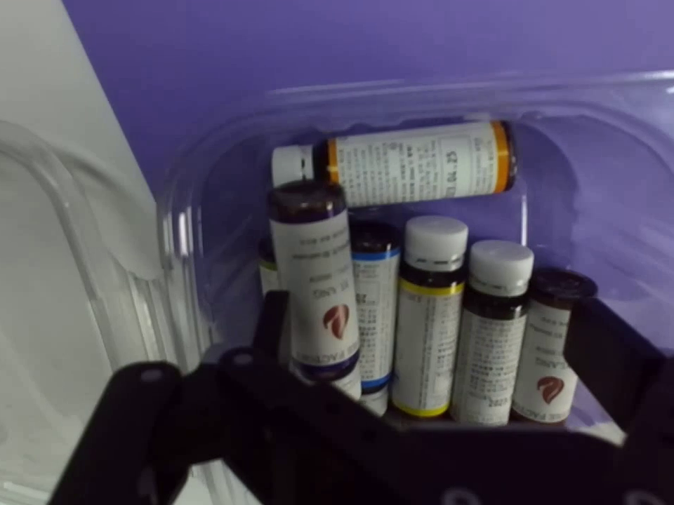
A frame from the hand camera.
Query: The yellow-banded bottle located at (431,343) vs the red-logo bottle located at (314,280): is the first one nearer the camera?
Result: no
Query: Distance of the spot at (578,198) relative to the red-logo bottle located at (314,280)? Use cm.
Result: 10.6 centimetres
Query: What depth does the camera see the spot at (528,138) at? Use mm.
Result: 181 millimetres
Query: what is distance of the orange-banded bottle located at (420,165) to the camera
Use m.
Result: 0.159 metres
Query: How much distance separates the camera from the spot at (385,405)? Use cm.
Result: 20.7 centimetres
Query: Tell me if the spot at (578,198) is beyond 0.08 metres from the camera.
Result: yes
